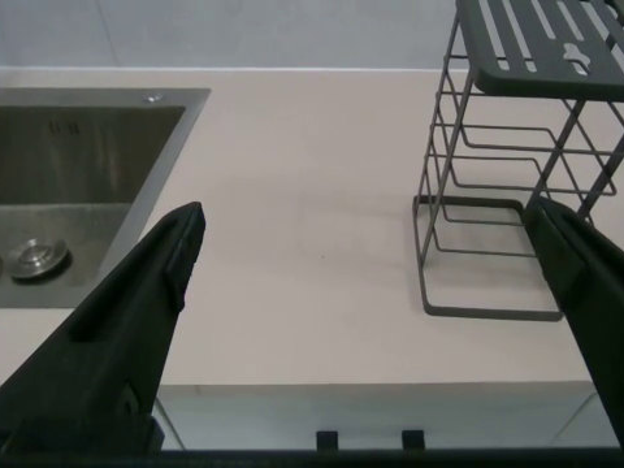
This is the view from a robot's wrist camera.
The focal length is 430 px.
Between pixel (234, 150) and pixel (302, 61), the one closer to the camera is pixel (234, 150).
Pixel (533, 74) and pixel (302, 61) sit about 55 cm from each other.
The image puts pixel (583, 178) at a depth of 45 cm.
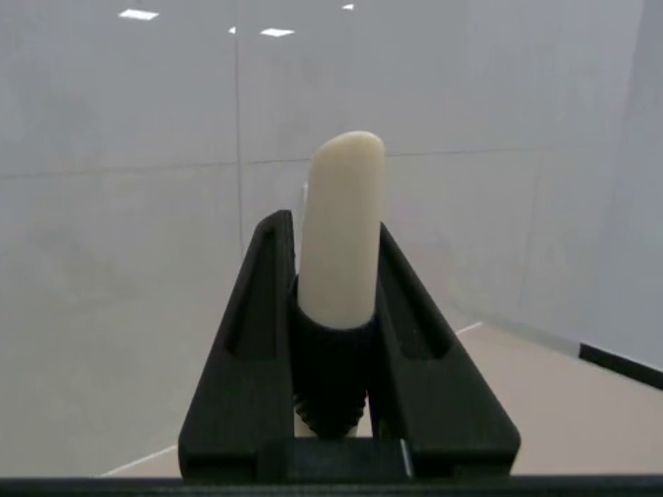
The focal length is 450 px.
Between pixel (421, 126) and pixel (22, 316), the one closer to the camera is pixel (22, 316).
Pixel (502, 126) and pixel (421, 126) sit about 22 cm from each other.
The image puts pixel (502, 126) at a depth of 88 cm.
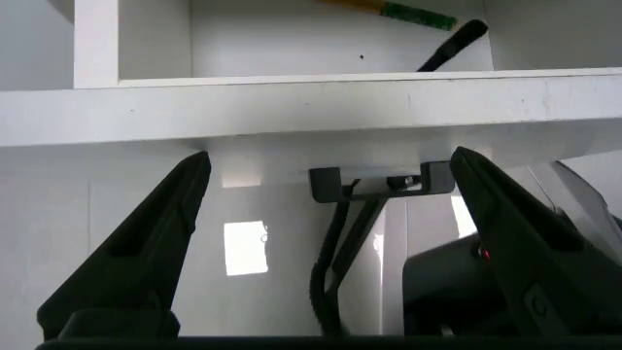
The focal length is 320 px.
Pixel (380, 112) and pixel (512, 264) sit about 7 cm from each other.
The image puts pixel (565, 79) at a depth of 13 cm.
